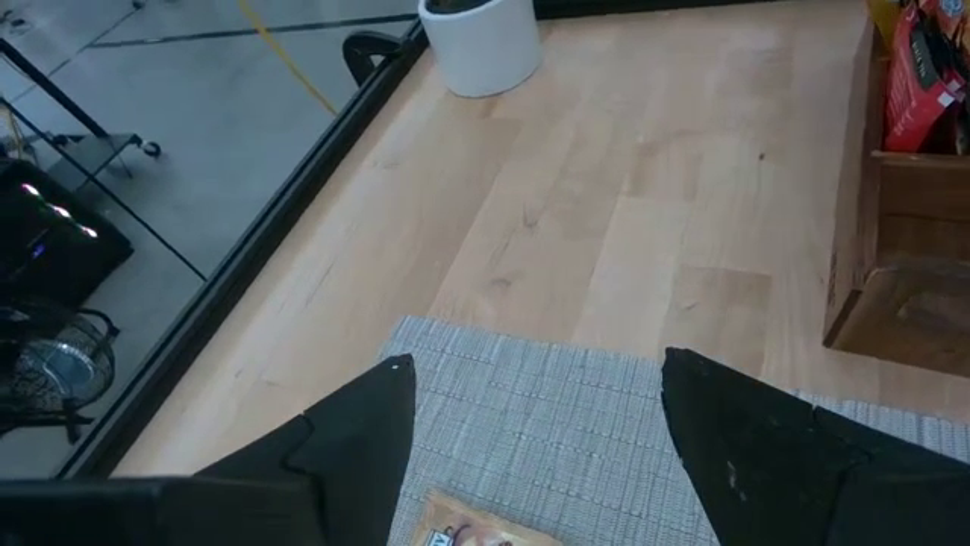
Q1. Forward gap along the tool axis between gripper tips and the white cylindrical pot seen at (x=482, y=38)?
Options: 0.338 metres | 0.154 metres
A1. 0.338 metres

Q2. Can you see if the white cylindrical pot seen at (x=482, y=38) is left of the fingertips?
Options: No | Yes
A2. Yes

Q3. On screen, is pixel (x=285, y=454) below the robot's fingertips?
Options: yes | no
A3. yes

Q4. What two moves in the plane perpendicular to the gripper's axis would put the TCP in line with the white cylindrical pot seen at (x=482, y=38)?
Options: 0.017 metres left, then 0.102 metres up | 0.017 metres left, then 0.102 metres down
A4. 0.017 metres left, then 0.102 metres up

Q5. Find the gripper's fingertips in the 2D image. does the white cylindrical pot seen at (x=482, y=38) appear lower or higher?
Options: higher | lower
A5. higher

